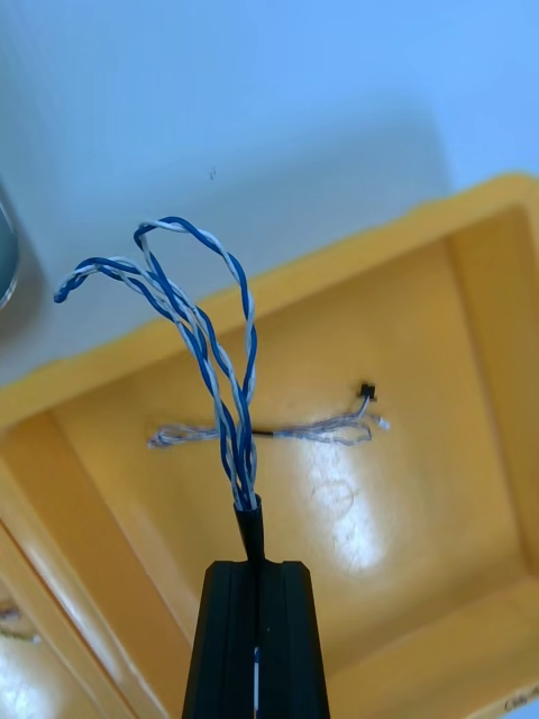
The range from the camera to the spot at (491, 545) is 0.350 metres.
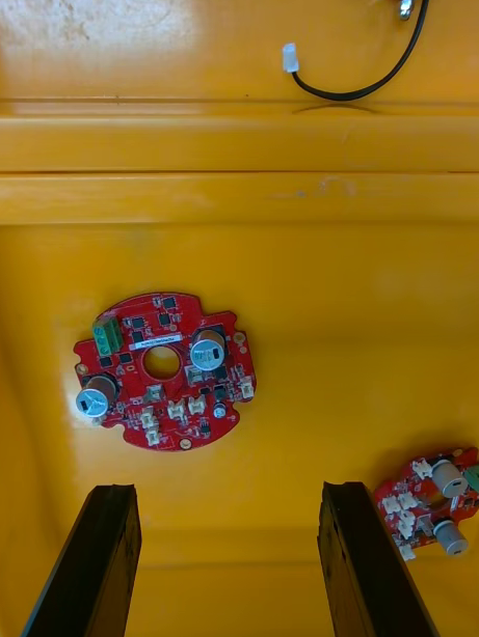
The range from the camera to the spot at (236, 349) is 0.213 metres.
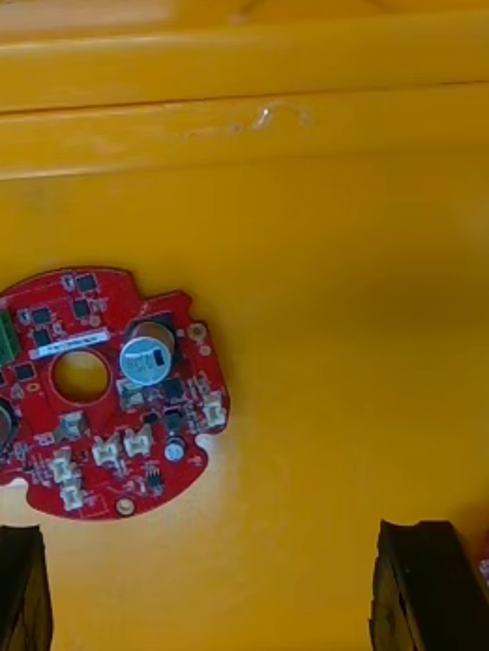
The range from the camera to the spot at (341, 2) is 0.170 metres.
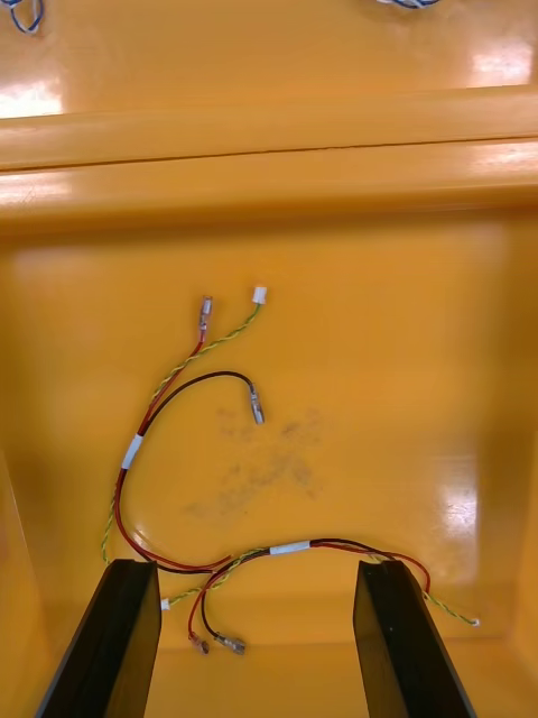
The range from the camera to the spot at (290, 548) is 0.260 metres.
